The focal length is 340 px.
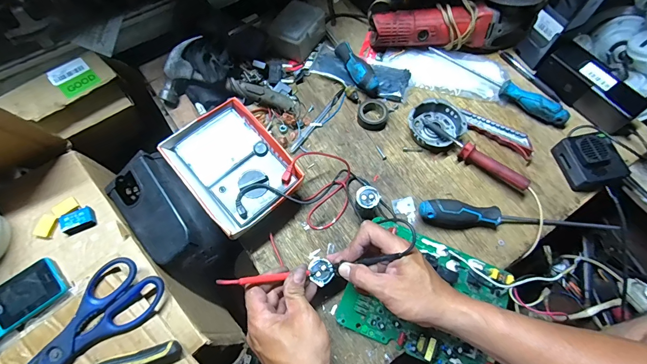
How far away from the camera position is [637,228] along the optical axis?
66.4cm

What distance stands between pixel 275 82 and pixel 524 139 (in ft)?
1.372

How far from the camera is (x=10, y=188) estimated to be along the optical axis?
454 millimetres

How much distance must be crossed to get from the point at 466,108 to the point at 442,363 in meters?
0.396

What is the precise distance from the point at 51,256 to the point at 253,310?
0.271 meters

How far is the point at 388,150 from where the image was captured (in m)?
0.553

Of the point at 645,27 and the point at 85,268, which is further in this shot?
the point at 645,27

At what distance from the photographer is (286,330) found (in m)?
0.344

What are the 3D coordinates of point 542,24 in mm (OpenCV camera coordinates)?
(362, -262, 566)

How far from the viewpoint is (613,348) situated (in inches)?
12.09

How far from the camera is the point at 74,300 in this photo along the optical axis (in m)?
0.379

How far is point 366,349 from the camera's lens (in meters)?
0.433

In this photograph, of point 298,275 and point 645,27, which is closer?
point 298,275

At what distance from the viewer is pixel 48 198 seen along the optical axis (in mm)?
449

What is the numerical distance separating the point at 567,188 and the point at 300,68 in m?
0.471

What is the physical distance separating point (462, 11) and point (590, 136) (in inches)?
11.26

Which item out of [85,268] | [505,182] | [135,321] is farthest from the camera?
[505,182]

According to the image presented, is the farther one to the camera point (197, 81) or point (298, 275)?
point (197, 81)

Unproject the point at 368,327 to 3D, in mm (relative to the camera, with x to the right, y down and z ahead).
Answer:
(57, 185, 434)

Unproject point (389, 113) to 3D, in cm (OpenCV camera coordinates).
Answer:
(11.3, -11.7, 58.5)

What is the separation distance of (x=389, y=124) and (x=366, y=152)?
0.218ft

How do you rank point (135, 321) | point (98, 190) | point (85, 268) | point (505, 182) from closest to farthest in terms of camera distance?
1. point (135, 321)
2. point (85, 268)
3. point (98, 190)
4. point (505, 182)

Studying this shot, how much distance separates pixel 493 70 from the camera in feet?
1.946
